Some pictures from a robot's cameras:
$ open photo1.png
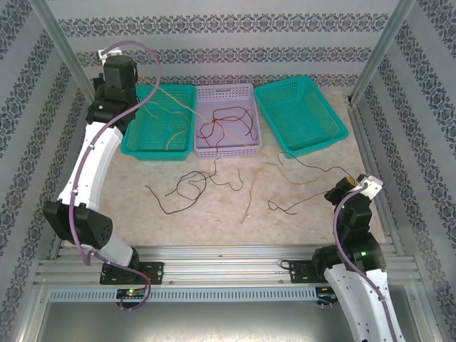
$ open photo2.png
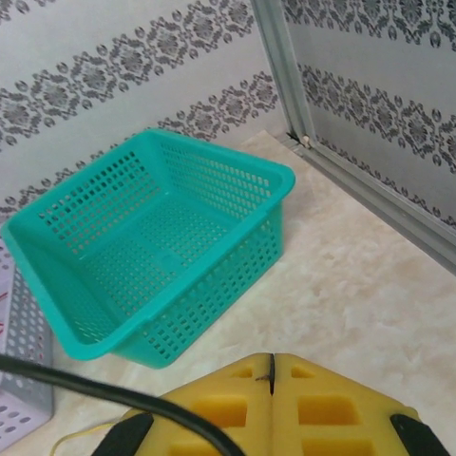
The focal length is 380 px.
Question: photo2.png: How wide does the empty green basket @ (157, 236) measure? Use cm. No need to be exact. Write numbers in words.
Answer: twenty-seven centimetres

